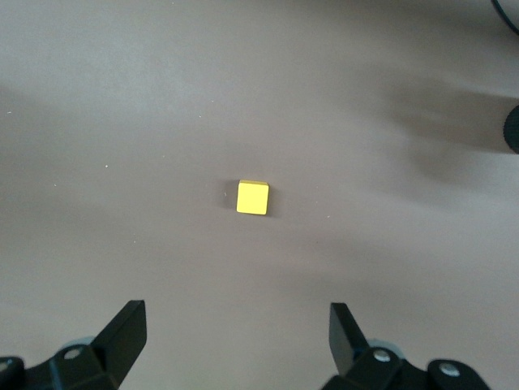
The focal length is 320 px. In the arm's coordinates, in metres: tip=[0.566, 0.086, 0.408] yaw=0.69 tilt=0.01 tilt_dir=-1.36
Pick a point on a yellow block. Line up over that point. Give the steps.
Yellow block: pixel (253, 192)
Spot straight below the gripper: (254, 204)
Gap right in the image ≈ -0.001 m
Gap up in the image ≈ 0.019 m
Image right, in the arm's axes = (cos(yaw), sin(yaw)) = (cos(0.69), sin(0.69)) = (0.771, 0.637)
Image up, in the arm's axes = (-sin(yaw), cos(yaw)) = (-0.637, 0.771)
Move = gap right × image right + gap up × image up = -0.001 × (0.771, 0.637) + 0.019 × (-0.637, 0.771) = (-0.013, 0.014) m
New position = tip + move = (0.566, 0.086) + (-0.013, 0.014) = (0.553, 0.100) m
Distance to move = √((-0.013)² + 0.014²) = 0.019 m
Already lined up (within 0.02 m)? 0.019 < 0.02, so yes
